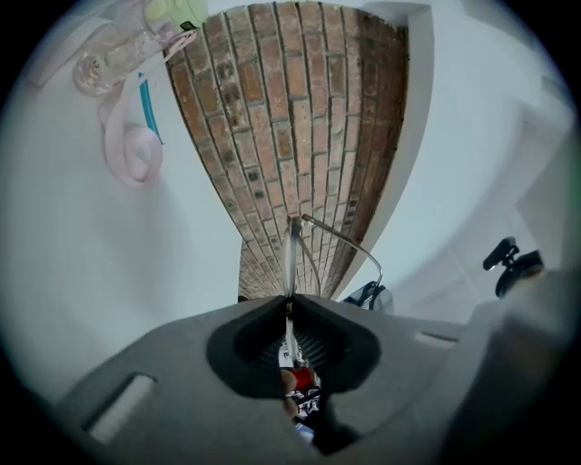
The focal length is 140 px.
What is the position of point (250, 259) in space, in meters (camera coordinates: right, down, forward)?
(-0.255, 0.172, 0.823)

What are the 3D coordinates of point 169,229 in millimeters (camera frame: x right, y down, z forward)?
(-248, -5, 225)

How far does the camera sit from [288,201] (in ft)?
1.80

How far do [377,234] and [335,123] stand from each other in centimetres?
58.4

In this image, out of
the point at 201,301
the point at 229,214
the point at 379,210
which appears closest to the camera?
the point at 201,301

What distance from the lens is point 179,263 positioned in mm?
240

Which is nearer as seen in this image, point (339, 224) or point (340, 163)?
point (340, 163)

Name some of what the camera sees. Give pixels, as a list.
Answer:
- glasses (291, 251)

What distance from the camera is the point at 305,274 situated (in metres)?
1.21

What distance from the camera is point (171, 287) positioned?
0.21 m

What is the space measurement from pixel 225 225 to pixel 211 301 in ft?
0.90

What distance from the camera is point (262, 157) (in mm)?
400

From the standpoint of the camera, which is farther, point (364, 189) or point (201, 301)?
point (364, 189)

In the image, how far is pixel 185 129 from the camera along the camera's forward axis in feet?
0.90

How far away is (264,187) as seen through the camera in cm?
48.3

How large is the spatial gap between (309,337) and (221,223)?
1.542 feet

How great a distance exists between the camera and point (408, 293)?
3.542ft

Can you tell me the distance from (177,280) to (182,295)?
0.04 m
